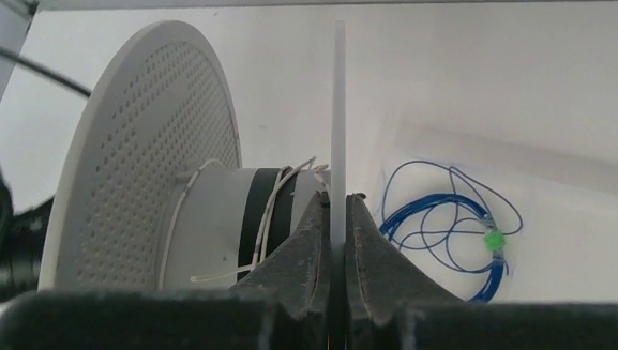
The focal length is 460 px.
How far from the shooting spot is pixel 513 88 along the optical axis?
0.494 meters

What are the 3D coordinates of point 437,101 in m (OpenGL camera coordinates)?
(0.148, 0.085, -0.518)

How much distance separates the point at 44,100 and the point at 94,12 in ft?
0.515

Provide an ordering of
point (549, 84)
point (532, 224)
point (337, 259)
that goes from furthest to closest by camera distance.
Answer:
1. point (549, 84)
2. point (532, 224)
3. point (337, 259)

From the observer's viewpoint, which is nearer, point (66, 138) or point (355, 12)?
point (355, 12)

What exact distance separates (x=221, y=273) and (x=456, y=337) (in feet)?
0.450

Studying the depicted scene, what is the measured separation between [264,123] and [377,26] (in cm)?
18.9

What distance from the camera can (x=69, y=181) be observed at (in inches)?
4.49

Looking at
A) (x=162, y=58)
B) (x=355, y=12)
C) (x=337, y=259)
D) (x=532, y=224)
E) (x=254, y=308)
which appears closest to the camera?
(x=254, y=308)

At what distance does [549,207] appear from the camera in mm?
449

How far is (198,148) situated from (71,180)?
0.266 feet

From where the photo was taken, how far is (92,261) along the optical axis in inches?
4.89

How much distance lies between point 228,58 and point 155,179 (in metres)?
0.498

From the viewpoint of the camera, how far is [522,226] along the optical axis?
0.451m

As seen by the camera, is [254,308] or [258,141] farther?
[258,141]

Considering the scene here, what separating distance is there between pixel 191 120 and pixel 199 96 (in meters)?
0.013

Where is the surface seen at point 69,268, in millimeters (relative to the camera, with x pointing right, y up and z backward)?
(-56, -22, -114)

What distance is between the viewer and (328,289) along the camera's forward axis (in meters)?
0.078

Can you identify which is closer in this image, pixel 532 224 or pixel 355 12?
pixel 532 224

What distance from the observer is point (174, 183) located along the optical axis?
17.4cm

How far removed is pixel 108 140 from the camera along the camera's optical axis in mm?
131

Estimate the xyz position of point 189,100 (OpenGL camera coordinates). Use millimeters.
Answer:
(-46, 29, -183)

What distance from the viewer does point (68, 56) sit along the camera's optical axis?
0.724 meters
